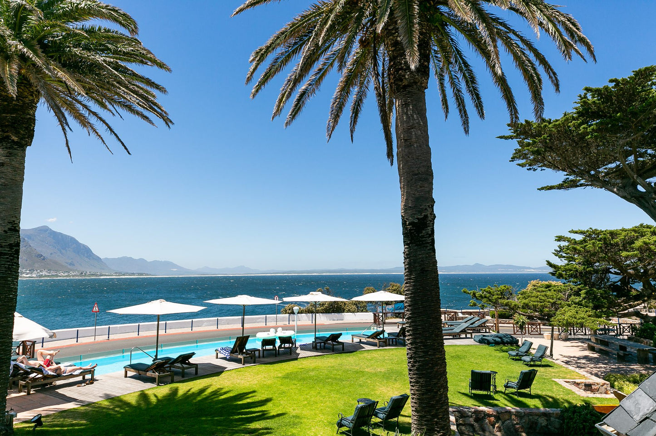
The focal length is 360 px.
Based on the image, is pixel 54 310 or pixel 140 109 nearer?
pixel 140 109

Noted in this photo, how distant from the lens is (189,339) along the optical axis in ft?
63.9

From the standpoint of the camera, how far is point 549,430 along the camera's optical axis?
26.5 ft

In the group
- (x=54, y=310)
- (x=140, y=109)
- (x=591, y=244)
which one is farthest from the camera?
(x=54, y=310)

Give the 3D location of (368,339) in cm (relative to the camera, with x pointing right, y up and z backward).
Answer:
(207, -624, -1830)

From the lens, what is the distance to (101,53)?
8.62 m

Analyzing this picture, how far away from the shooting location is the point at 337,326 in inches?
983

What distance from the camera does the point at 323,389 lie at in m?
10.4

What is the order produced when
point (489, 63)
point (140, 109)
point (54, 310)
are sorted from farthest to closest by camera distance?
point (54, 310) → point (140, 109) → point (489, 63)

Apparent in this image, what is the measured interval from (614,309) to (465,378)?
8828mm

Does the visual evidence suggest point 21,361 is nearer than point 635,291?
Yes

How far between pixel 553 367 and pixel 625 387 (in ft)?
9.81

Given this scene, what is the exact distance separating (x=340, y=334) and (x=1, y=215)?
12.8 meters

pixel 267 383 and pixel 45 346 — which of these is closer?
pixel 267 383

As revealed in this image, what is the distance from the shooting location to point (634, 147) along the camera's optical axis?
14.6 m

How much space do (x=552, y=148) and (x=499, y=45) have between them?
30.3 ft

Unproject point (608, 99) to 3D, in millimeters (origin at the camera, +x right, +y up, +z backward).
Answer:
(10844, 4571, -13773)

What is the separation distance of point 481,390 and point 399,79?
8862 millimetres

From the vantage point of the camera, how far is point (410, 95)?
7.06m

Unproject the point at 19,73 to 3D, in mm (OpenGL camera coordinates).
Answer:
(-6176, 2893, -7129)

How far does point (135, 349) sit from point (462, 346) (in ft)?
52.0

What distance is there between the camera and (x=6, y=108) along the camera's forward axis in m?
7.02

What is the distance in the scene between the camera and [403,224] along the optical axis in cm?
688
